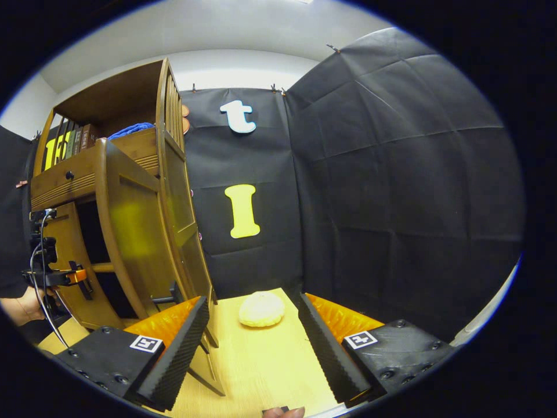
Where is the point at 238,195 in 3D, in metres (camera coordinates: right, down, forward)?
(-0.219, -0.087, 1.011)

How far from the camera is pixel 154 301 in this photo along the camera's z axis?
0.479 feet

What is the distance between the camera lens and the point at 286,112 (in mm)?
1167

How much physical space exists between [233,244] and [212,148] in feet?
2.077

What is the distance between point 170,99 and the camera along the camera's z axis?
0.483 meters

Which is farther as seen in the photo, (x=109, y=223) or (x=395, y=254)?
(x=395, y=254)

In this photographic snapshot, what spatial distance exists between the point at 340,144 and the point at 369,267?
657 millimetres

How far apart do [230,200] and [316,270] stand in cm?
71.3

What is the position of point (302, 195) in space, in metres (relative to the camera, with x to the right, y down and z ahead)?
(0.150, -0.091, 1.140)

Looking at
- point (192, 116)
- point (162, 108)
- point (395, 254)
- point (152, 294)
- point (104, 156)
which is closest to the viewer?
point (104, 156)

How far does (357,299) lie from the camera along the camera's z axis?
2.644ft

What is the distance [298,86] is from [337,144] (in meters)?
0.605

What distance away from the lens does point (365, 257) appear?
778mm

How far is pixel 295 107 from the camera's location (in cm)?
107.3

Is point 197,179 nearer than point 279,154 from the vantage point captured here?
Yes

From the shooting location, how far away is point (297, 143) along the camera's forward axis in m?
1.116

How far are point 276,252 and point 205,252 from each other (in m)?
0.427

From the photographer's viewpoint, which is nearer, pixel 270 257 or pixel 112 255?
pixel 112 255

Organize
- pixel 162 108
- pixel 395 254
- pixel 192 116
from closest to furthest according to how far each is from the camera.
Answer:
pixel 162 108 → pixel 395 254 → pixel 192 116

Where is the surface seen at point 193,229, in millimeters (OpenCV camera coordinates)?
(-324, 90, 656)

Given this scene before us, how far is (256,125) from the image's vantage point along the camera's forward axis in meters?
1.067

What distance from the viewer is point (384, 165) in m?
0.633

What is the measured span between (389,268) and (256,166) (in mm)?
914
